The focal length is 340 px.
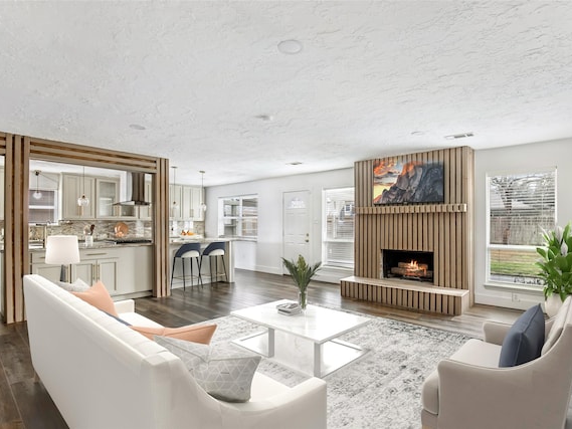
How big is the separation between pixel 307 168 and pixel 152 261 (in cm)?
356

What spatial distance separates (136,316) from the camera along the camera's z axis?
9.91 feet

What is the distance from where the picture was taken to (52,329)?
2037mm

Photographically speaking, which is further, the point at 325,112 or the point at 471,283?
the point at 471,283

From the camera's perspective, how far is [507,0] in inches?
71.1

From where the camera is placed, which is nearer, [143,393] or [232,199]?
[143,393]

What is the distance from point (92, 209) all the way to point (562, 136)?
8912 millimetres

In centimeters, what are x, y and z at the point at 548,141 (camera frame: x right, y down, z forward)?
(375, -105, 482)

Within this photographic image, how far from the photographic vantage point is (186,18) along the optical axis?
1.98 metres

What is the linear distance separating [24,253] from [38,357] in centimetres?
264

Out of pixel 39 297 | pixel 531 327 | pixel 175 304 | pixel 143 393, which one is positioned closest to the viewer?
pixel 143 393

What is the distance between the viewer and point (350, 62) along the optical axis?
2.51 m

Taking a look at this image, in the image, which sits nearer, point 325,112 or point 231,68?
point 231,68

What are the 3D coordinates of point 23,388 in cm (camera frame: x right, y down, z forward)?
(-208, 138, 267)

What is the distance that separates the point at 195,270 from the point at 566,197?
640cm

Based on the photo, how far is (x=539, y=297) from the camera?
488 centimetres

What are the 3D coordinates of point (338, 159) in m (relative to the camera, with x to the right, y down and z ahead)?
(0.96, -1.02, 6.18)

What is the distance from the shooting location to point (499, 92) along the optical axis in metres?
3.05

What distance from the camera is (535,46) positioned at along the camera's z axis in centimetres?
226

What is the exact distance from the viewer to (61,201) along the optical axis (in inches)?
294

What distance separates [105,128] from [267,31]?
296cm

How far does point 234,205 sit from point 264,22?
807 centimetres

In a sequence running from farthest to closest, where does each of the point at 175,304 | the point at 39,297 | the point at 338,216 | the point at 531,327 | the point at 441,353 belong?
1. the point at 338,216
2. the point at 175,304
3. the point at 441,353
4. the point at 39,297
5. the point at 531,327
